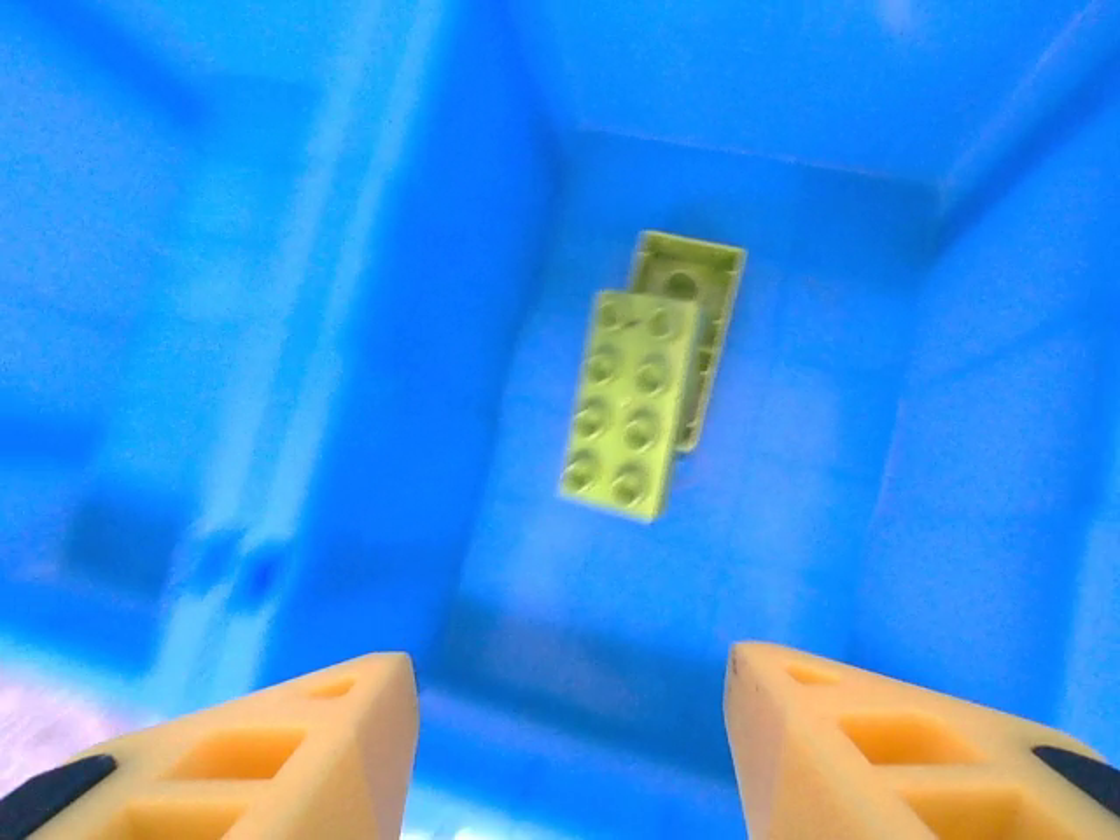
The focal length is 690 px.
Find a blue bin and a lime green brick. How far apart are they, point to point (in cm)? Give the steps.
Blue bin: pixel (312, 237), depth ≈ 13.6 cm
Lime green brick: pixel (639, 357), depth ≈ 19.8 cm
Gap in the image plane ≈ 7.5 cm
Depth gap = 19.8 − 13.6 = 6.2 cm
Straight-line distance = √(gap in the image plane² + depth gap²) = √(7.5² + 6.2²) = 9.7 cm
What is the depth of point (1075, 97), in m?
0.147
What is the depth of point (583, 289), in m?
0.237
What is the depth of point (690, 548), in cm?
22.1
